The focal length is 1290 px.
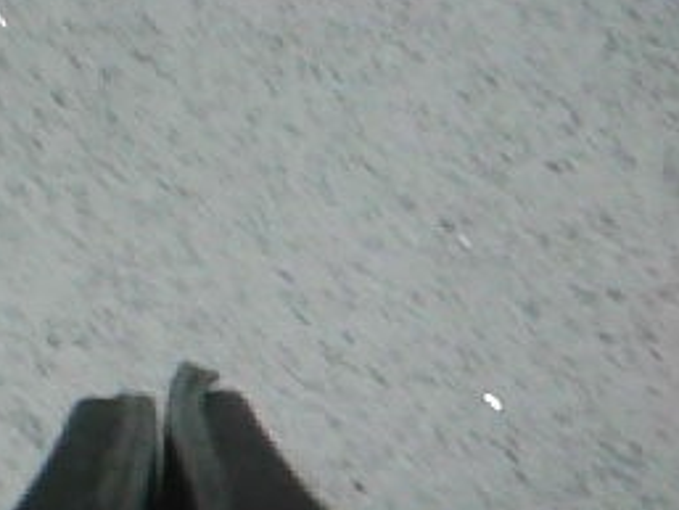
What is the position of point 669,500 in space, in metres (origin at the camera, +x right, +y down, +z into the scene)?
(0.064, 0.048, 0.273)

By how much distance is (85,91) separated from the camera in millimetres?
302

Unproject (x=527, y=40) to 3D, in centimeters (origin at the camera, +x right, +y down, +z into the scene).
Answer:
(4.6, -5.4, 33.1)

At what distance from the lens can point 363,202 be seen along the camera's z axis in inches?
11.75

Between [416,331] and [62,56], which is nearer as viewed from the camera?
[416,331]

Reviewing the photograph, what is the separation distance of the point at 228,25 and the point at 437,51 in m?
0.05

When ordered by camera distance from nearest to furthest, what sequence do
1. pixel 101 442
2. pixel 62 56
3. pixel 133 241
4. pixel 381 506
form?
pixel 101 442, pixel 381 506, pixel 133 241, pixel 62 56

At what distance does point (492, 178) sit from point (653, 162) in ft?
0.13

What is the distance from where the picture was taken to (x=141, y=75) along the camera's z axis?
30.7cm

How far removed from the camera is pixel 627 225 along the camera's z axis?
0.31 metres

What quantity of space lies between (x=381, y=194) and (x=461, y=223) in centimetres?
1.9

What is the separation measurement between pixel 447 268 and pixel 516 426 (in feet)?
0.13

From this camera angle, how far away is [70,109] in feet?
0.98

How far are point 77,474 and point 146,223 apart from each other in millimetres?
189

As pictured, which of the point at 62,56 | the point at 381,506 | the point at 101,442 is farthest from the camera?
the point at 62,56

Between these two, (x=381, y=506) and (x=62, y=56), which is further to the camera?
(x=62, y=56)

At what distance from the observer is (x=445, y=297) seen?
0.948 ft

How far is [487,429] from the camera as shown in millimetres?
274

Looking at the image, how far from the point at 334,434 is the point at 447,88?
0.10 m

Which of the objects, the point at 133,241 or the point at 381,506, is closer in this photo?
the point at 381,506

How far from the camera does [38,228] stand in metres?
0.28

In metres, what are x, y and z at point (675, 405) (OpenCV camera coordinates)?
(0.068, 0.031, 0.284)

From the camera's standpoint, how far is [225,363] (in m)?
0.27
